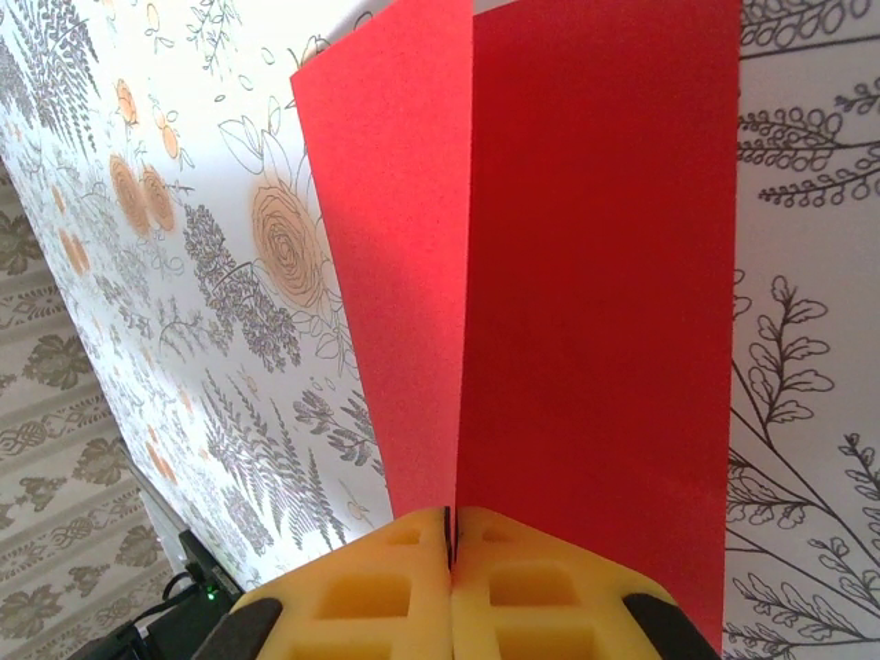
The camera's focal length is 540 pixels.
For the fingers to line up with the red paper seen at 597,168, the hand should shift 2.3 cm right.
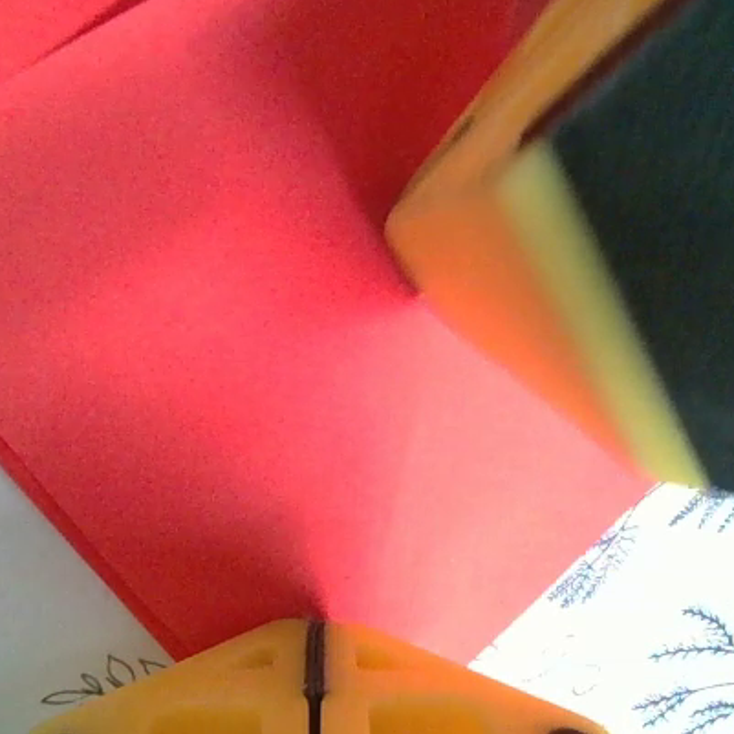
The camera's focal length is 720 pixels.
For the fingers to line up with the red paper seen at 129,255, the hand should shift 1.9 cm left.
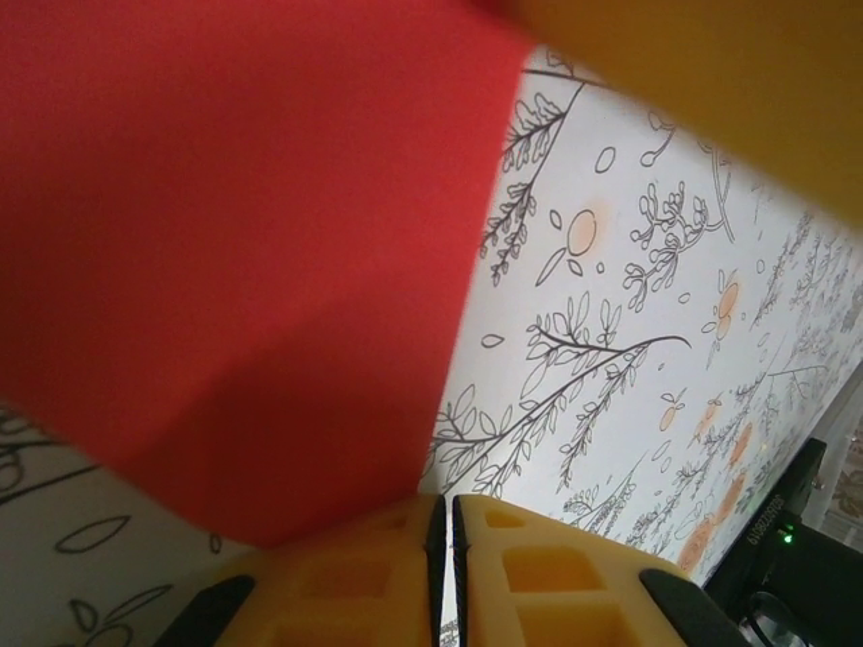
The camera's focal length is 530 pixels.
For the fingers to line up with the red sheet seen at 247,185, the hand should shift 2.1 cm left.
